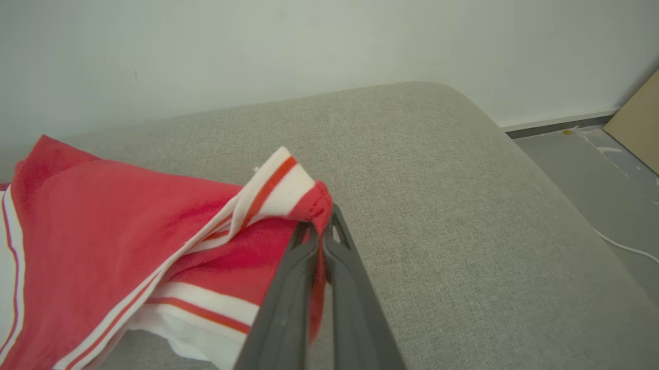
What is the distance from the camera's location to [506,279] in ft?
0.627

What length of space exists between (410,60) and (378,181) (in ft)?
1.265

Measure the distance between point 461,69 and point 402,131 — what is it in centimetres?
37.6

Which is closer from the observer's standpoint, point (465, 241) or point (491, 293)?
point (491, 293)

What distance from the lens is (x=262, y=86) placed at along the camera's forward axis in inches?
18.90

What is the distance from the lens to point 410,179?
0.247 m

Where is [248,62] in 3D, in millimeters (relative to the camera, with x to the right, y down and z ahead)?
(-145, -252, 443)

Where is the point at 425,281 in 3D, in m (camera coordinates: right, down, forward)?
(0.071, 0.058, 0.190)

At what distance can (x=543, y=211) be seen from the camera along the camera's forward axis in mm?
231

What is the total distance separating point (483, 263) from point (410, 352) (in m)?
0.092

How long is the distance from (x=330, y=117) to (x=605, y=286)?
30.6cm

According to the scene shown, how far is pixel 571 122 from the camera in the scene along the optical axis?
29.21 inches

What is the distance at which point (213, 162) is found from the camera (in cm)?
26.4

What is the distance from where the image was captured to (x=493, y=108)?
25.12 inches

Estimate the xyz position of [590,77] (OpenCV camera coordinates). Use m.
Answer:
(0.678, -0.331, 0.621)

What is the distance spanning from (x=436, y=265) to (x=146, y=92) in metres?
0.542

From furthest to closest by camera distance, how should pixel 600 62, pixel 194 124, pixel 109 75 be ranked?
pixel 600 62
pixel 109 75
pixel 194 124

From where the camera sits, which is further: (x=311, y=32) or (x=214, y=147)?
(x=311, y=32)

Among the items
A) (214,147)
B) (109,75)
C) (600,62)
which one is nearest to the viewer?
(214,147)

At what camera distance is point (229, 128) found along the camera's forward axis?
30.7 centimetres

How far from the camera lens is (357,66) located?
0.487 m

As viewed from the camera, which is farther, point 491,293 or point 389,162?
point 389,162

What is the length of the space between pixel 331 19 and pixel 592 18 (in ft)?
1.865
